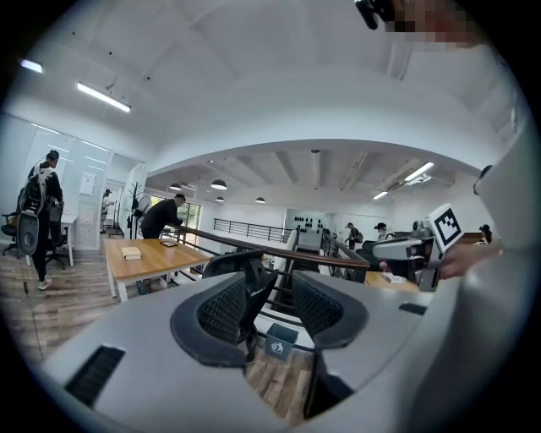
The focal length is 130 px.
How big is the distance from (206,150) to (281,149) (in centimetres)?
115.9

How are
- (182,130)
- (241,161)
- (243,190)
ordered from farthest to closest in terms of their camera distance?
(243,190) → (241,161) → (182,130)

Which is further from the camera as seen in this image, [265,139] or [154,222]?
[154,222]

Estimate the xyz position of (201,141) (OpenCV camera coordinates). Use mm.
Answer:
(-1109, -1190, 1804)

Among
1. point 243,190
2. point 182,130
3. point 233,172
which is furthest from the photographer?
point 243,190

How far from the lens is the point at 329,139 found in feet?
3.60

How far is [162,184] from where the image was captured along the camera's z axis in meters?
4.85

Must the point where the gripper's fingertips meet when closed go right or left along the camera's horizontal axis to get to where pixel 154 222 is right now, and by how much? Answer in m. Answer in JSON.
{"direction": "left", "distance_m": 1.762}

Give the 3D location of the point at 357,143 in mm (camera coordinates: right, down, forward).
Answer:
(892, -708, 1038)

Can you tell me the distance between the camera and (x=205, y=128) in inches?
71.60

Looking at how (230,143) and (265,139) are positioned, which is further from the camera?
(230,143)

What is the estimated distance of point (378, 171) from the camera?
3749 millimetres

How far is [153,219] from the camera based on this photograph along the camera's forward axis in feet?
5.11

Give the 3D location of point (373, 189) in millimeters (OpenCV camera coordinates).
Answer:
(5309, -1200, 5360)

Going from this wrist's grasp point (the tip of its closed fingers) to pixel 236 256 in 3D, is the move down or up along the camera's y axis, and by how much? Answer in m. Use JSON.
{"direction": "down", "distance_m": 0.107}

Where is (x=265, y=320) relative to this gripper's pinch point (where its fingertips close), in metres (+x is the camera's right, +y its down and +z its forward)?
(-0.051, 1.185, 1.112)

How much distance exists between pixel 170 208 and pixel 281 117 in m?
2.09

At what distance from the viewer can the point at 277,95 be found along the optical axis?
1.37m

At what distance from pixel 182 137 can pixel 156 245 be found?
2.19 metres

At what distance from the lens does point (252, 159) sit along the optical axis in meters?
4.99

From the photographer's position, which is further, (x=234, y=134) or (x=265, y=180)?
(x=265, y=180)

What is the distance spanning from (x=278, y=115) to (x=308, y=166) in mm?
4096

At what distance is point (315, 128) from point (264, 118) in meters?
0.68

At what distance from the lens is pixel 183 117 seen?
2.27m

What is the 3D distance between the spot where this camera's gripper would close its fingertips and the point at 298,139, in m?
1.41

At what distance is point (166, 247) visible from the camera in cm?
130.8

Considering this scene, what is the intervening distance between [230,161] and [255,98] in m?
3.78
